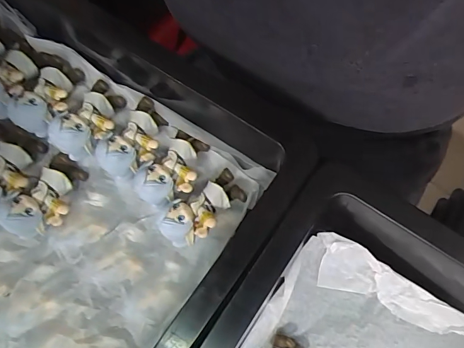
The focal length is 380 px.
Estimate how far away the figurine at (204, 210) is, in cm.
26.8
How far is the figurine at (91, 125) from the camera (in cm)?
28.7
